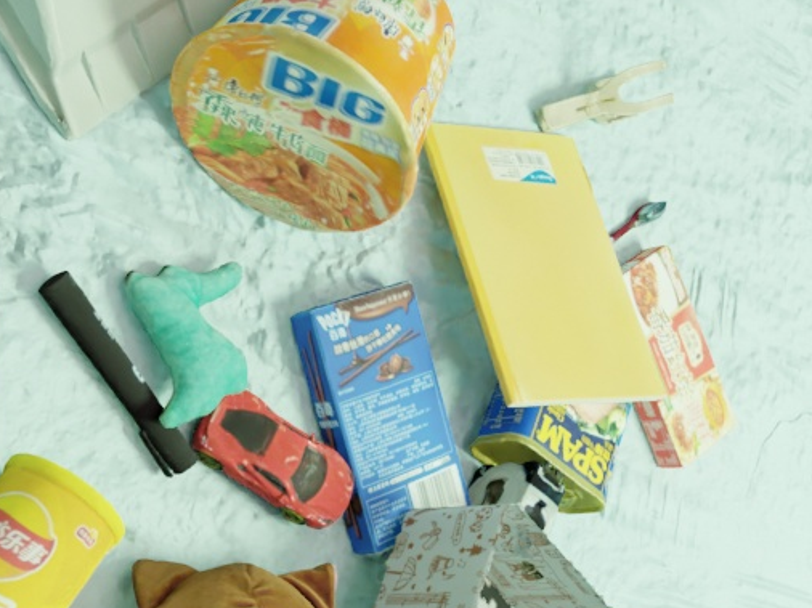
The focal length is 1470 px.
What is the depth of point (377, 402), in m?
0.914
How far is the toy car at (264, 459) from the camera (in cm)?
86.7
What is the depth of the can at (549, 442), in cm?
100.0
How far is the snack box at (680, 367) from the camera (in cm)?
109.8
